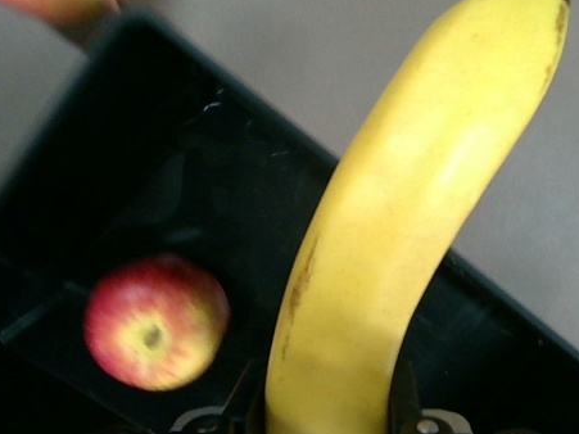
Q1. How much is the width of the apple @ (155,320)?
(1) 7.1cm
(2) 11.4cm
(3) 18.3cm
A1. 1

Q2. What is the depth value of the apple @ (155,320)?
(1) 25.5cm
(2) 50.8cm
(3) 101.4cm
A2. 1

